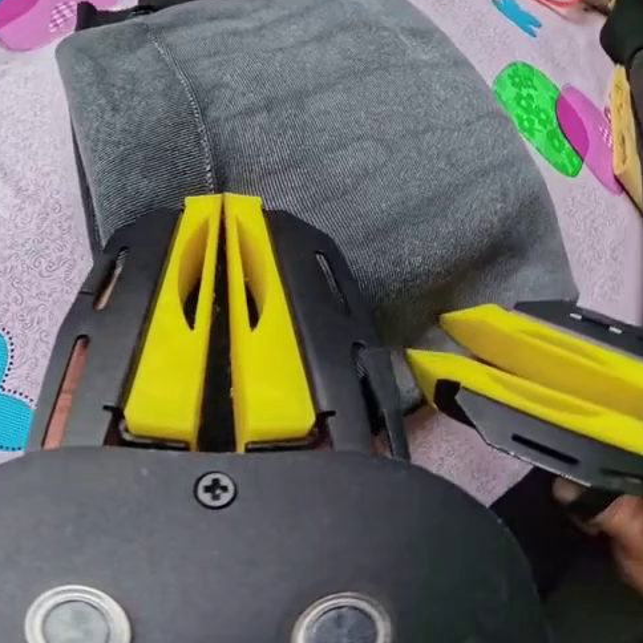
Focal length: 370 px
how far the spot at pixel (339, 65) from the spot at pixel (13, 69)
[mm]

About 255 mm.

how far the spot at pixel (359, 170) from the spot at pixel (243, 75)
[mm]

About 85 mm.

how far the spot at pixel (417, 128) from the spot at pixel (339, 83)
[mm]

About 51 mm.

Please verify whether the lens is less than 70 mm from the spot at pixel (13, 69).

Nope.

